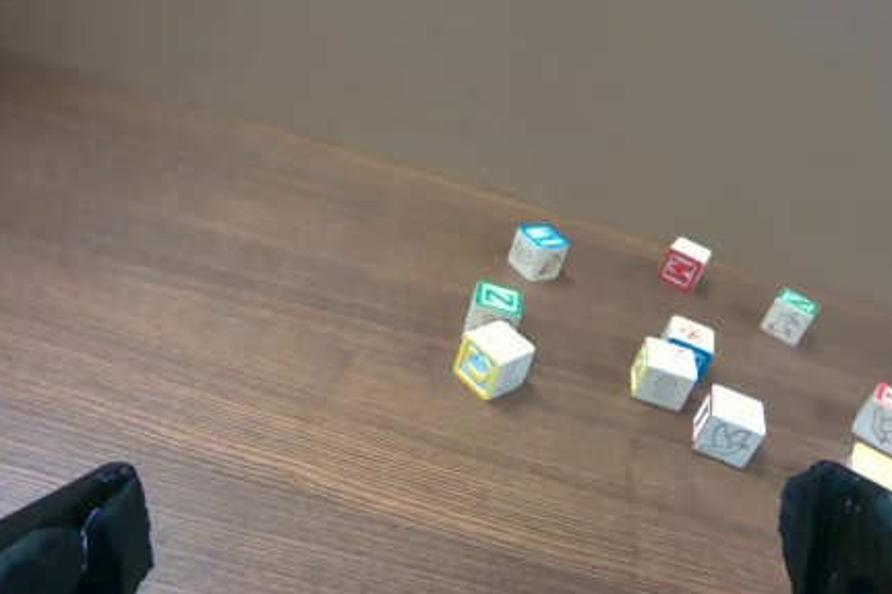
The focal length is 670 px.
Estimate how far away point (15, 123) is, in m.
0.52
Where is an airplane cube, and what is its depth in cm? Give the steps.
Position in the image: (731, 414)
Edge pixels: (698, 413), (761, 440)
Apparent size = √((761 − 698)² + (440 − 413)²) = 69 px
True size ≈ 3.6 cm
Depth = focal length × true size ÷ apparent size = 670 × 3.6 ÷ 69 = 35.0 cm
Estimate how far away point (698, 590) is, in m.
0.30
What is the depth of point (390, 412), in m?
0.35
